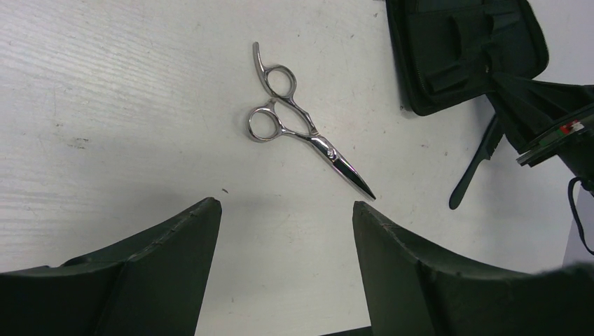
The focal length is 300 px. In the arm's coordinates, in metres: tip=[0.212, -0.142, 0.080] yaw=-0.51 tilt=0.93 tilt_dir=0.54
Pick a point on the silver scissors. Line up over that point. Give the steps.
Silver scissors: at (310, 135)
Where the gripper would land: (230, 185)
Error right in the picture ~ 0.064 m
Error up in the picture ~ 0.035 m
Picture right, in the arm's axes = (cos(yaw), sin(yaw)) = (cos(-0.51), sin(-0.51)) = (0.873, -0.488)
Picture up, in the arm's axes = (-sin(yaw), cos(yaw)) = (0.488, 0.873)
Move = error right * picture right + error up * picture up = 0.064 * (0.873, -0.488) + 0.035 * (0.488, 0.873) = (0.073, -0.001) m
Goal = tip + move = (0.212, -0.142) + (0.073, -0.001) = (0.285, -0.143) m
Distance to move = sqrt(0.073**2 + (-0.001)**2) = 0.073 m
Lined up already (within 0.02 m)? 0.073 >= 0.02, so no
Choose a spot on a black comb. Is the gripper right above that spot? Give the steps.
Black comb: at (475, 167)
Where the gripper would land: (230, 185)
Error right in the picture ~ 0.317 m
Error up in the picture ~ -0.004 m
Picture right, in the arm's axes = (cos(yaw), sin(yaw)) = (cos(-0.51), sin(-0.51)) = (0.873, -0.488)
Picture up, in the arm's axes = (-sin(yaw), cos(yaw)) = (0.488, 0.873)
Move = error right * picture right + error up * picture up = 0.317 * (0.873, -0.488) + (-0.004) * (0.488, 0.873) = (0.275, -0.158) m
Goal = tip + move = (0.212, -0.142) + (0.275, -0.158) = (0.487, -0.300) m
Distance to move = sqrt(0.275**2 + (-0.158)**2) = 0.317 m
Lined up (within 0.02 m)? 0.317 >= 0.02, so no
